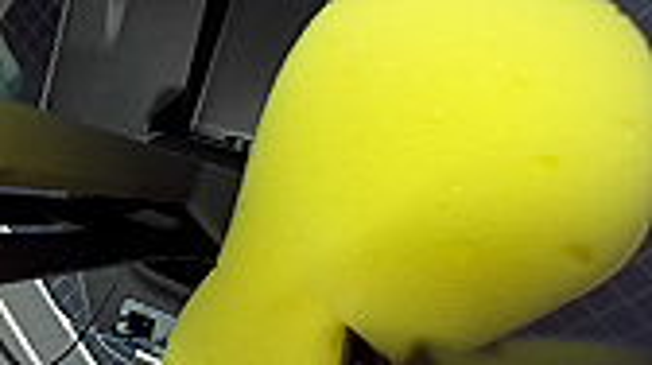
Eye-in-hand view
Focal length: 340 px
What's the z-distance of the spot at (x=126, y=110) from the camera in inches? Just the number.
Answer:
17.6
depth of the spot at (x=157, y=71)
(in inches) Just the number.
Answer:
17.1
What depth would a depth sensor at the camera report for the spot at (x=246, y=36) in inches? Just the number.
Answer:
17.6
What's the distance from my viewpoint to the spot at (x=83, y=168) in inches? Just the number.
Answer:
5.7
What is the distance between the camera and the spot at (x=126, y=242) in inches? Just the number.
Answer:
8.0
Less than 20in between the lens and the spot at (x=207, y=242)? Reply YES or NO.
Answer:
YES
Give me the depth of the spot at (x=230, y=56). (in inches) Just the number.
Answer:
17.7
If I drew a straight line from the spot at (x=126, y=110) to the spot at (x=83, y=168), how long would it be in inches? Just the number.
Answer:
13.8
